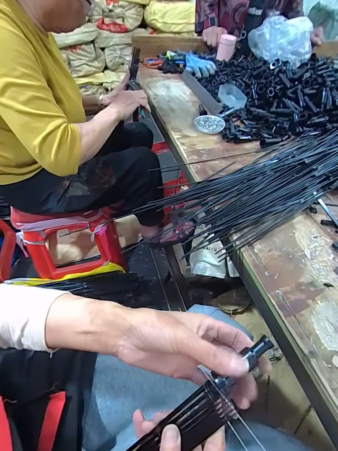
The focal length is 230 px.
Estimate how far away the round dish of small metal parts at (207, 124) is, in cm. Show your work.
Edge pixels: (194, 124), (225, 124)
Real size ≈ 9.4 cm
Apparent size = 225 − 194 = 31 px
Depth = focal length × real size ÷ apparent size = 230 × 9.4 ÷ 31 = 69.7 cm
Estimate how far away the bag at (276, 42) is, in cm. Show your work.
Edge pixels: (248, 42), (311, 42)
Real size ≈ 24.5 cm
Apparent size = 311 − 248 = 63 px
Depth = focal length × real size ÷ apparent size = 230 × 24.5 ÷ 63 = 89.4 cm
